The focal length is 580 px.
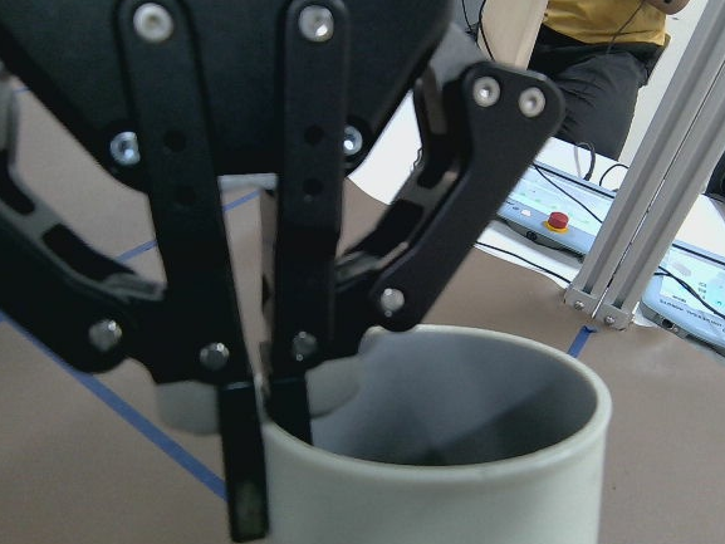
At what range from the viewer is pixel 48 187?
64.3 centimetres

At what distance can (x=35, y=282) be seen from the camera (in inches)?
4.12

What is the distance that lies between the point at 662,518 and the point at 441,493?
399 mm

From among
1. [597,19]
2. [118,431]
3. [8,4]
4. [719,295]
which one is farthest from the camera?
[597,19]

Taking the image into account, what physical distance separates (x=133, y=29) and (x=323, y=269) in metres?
0.055

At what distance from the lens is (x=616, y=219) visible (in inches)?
21.31

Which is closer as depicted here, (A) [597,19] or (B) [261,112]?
(B) [261,112]

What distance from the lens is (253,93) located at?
0.339ft

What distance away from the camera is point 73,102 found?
95mm

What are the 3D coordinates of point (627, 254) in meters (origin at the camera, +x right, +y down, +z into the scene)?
(0.254, -0.017, 0.551)

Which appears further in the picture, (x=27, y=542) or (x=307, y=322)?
(x=27, y=542)

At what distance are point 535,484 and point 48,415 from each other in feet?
1.328

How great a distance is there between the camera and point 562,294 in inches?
24.47

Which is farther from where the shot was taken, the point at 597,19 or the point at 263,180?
the point at 597,19

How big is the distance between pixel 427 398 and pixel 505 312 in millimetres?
420

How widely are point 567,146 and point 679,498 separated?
0.937 meters

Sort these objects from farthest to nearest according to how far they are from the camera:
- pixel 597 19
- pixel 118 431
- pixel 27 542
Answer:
pixel 597 19 → pixel 118 431 → pixel 27 542

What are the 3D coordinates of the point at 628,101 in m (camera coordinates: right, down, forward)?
(0.650, -0.417, 1.393)

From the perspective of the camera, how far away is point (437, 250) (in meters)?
0.130

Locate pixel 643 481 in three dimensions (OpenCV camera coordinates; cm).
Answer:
(22.0, 16.4, 45.1)

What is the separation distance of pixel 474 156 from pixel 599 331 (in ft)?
1.702

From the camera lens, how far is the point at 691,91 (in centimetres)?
46.0

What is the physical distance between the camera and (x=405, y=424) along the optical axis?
19.2 cm
